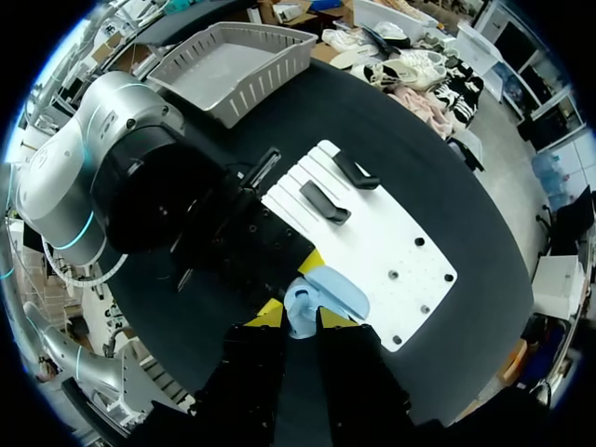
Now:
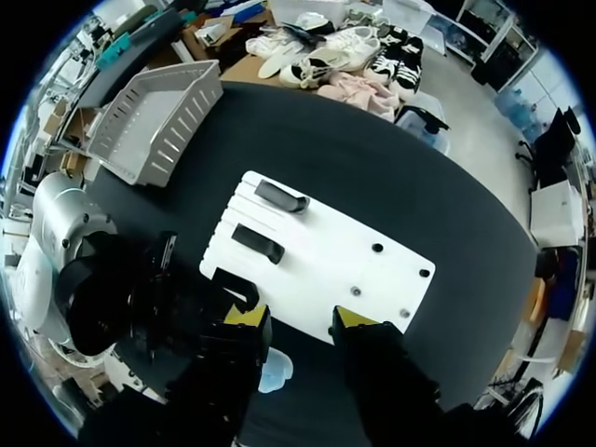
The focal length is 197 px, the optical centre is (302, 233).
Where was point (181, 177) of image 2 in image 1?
[248, 126]
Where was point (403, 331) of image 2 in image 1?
[417, 327]
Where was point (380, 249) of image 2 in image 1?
[421, 243]
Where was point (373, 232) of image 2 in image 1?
[419, 228]
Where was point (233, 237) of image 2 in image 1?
[300, 190]
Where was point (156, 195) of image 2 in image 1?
[217, 134]
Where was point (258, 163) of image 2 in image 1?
[334, 137]
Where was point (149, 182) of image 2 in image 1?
[219, 117]
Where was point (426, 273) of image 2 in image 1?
[450, 278]
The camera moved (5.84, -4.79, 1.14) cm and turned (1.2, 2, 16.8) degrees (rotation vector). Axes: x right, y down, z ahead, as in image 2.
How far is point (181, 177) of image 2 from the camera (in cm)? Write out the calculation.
In image 1: (248, 126)
Lens distortion: too large to triangulate
Estimated depth ≈ 27.2 cm
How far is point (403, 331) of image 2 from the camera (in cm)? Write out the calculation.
In image 1: (417, 327)
Lens distortion: too large to triangulate
Estimated depth ≈ 22.6 cm
